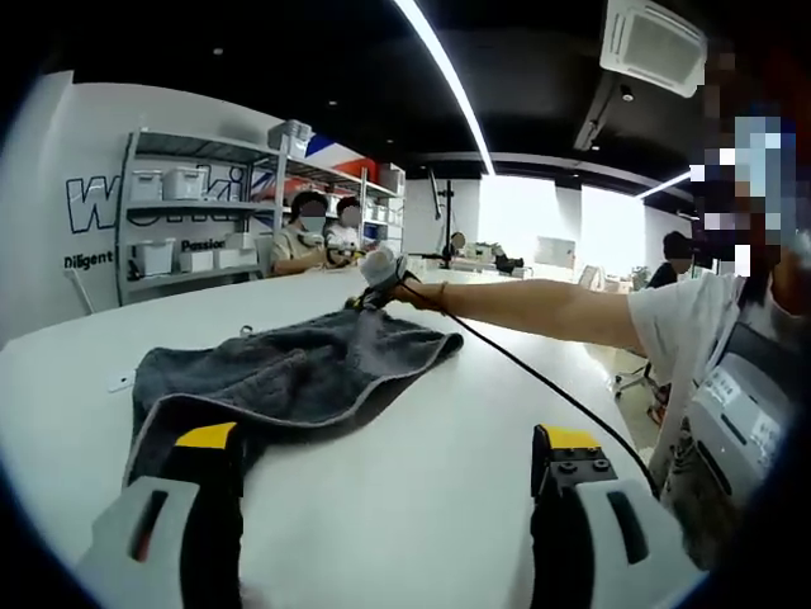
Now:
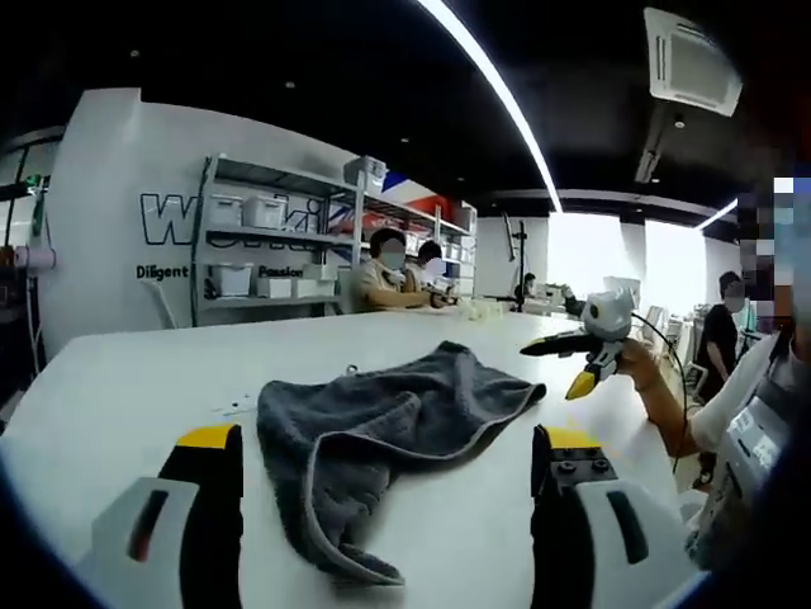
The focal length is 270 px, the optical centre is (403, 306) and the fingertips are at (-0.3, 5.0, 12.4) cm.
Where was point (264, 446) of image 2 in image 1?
[138, 419]
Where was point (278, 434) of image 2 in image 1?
[145, 403]
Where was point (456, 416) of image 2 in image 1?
[345, 373]
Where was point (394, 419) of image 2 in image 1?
[266, 380]
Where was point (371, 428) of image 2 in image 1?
[237, 391]
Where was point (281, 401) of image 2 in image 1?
[160, 369]
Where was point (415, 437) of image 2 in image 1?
[290, 399]
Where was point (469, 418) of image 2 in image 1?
[357, 374]
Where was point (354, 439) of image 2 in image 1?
[204, 404]
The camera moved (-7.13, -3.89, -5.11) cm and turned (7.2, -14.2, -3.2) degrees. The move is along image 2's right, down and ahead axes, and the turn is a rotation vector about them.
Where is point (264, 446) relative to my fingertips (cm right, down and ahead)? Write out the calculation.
In image 1: (138, 419)
Lens distortion: too large to triangulate
Depth by eye ≈ 24.3 cm
Right of the camera ≈ -15.6 cm
Down from the camera ≈ 15.7 cm
Offset = (right, down, depth) - fingertips = (-15.6, 15.7, 24.3) - (-0.3, 5.0, 12.4) = (-15.3, 10.7, 11.9) cm
Would closing now pinch that exact spot? no
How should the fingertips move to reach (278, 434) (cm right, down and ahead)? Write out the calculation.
In image 1: (145, 403)
Lens distortion: too large to triangulate
Depth by eye ≈ 24.4 cm
Right of the camera ≈ -13.5 cm
Down from the camera ≈ 13.8 cm
Offset = (right, down, depth) - fingertips = (-13.5, 13.8, 24.4) - (-0.3, 5.0, 12.4) = (-13.2, 8.8, 12.0) cm
Would closing now pinch that exact spot? no
